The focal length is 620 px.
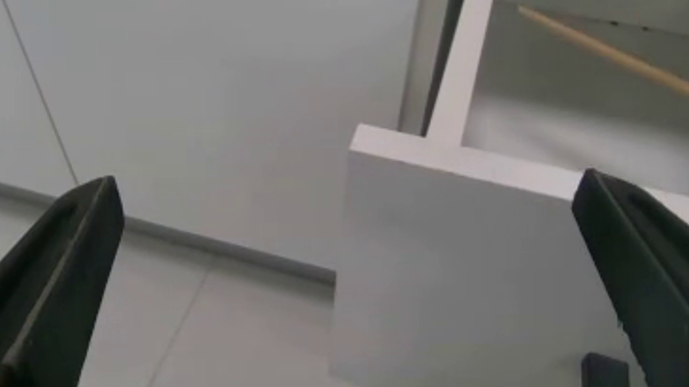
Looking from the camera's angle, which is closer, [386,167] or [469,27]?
[386,167]

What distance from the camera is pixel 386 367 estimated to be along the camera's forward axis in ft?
1.232

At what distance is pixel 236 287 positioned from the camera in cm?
81.5

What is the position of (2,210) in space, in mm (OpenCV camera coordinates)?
(-502, 24, 865)

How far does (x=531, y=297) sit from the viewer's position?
0.975ft

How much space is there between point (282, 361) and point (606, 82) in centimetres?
47.3

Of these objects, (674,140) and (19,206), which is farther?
(19,206)

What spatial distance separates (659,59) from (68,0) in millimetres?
545

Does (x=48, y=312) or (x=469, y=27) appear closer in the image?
(x=48, y=312)

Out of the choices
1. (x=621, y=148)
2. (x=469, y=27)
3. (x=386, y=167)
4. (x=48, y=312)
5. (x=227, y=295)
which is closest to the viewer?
(x=48, y=312)

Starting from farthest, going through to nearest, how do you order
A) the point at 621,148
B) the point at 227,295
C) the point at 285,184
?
the point at 227,295, the point at 285,184, the point at 621,148

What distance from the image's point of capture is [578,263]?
275 millimetres

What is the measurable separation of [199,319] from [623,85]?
55.2 cm

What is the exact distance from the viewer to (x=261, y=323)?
783 millimetres

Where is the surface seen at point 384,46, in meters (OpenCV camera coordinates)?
(0.028, -0.116, 0.497)

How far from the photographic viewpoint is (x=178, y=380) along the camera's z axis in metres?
0.727

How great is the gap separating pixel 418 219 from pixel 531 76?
0.348 meters

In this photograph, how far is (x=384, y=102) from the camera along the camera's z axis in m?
0.535

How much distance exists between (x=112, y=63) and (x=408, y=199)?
1.353 feet

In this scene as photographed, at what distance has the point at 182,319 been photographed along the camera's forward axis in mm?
783

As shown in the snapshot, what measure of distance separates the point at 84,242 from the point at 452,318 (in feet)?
0.822

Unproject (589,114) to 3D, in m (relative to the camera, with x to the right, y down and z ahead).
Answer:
(0.209, -0.068, 0.552)

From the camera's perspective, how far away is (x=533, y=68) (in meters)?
0.586
